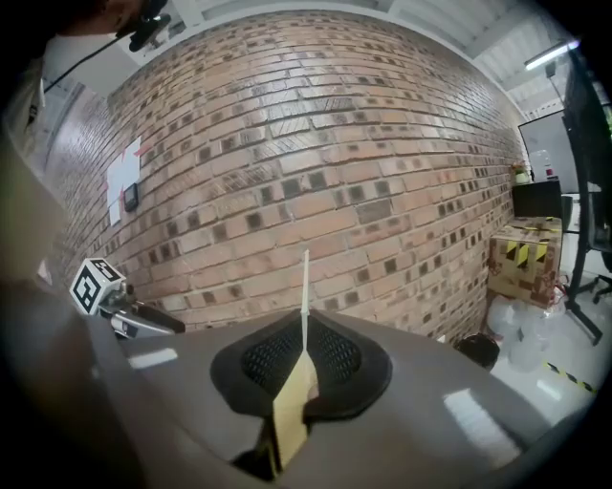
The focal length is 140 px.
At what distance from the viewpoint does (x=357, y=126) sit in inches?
14.55

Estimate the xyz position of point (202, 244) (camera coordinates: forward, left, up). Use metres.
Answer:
(0.376, 0.306, -0.015)

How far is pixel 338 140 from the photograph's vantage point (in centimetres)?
37.2

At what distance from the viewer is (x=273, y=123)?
0.356 metres

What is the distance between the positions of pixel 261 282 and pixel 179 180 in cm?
41.6

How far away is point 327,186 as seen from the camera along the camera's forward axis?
38.3cm

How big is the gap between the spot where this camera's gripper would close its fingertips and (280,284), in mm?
309

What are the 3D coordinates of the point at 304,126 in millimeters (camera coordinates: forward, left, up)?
(362, 3, 330)

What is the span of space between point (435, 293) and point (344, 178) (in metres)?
0.565

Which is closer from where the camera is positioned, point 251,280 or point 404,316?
point 251,280

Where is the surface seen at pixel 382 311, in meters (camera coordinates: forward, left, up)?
(0.429, -0.260, -0.248)

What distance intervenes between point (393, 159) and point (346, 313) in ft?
1.683

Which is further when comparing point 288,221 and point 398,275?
point 398,275

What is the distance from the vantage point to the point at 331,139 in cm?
37.0

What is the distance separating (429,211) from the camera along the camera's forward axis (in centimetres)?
40.8

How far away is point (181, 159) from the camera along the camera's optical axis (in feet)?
1.134

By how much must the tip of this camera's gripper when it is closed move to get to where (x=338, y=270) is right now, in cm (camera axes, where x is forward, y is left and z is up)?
(29.9, -10.1, -3.9)

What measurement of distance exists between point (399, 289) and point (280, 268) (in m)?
0.397

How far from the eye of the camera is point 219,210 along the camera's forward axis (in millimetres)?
371

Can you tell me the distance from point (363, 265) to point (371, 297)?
0.114m

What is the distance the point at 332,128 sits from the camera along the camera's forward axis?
36.7cm

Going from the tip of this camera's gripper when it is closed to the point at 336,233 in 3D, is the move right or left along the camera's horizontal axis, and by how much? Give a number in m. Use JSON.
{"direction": "right", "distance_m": 0.092}

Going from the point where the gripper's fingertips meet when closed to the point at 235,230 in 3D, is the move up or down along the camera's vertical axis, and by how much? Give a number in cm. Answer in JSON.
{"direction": "up", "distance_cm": 7.6}

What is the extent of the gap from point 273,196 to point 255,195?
4.8cm
